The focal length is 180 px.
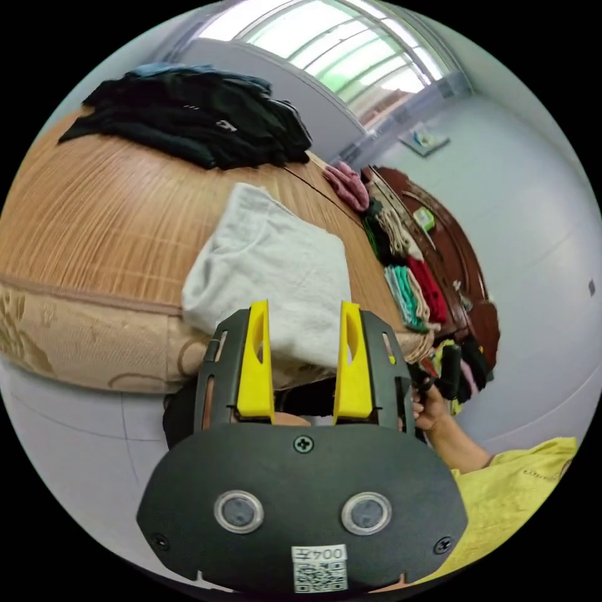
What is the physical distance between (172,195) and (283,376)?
54.2cm

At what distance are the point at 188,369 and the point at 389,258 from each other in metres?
1.402

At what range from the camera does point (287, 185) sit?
0.761 metres

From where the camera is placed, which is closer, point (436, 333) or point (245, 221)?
point (245, 221)

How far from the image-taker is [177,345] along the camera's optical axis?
0.808ft

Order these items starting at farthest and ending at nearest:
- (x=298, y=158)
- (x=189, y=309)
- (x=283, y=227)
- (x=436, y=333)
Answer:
(x=436, y=333)
(x=298, y=158)
(x=283, y=227)
(x=189, y=309)

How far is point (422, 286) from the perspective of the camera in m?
1.003

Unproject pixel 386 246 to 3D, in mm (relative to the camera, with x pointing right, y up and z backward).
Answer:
(657, 468, -1242)

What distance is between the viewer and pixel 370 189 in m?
1.977

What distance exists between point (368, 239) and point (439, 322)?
2.770ft

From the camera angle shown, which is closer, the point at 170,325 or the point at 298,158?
the point at 170,325

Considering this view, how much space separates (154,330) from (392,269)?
1.323 meters

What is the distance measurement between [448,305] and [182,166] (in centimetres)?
197.2

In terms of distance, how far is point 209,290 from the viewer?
0.236 metres

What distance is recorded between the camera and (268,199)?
18.17 inches

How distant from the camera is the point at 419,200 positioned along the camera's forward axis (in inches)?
66.11

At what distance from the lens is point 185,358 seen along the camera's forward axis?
0.847 feet

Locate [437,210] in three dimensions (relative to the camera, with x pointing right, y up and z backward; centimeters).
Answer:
(159.7, 113.1, -154.0)

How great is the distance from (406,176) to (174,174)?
2754 mm

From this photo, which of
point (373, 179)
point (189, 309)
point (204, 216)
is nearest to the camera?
point (189, 309)

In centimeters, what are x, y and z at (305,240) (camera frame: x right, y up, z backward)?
(1.0, 21.3, -55.0)

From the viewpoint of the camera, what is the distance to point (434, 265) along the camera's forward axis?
4.673 feet

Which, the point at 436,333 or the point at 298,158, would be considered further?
the point at 436,333
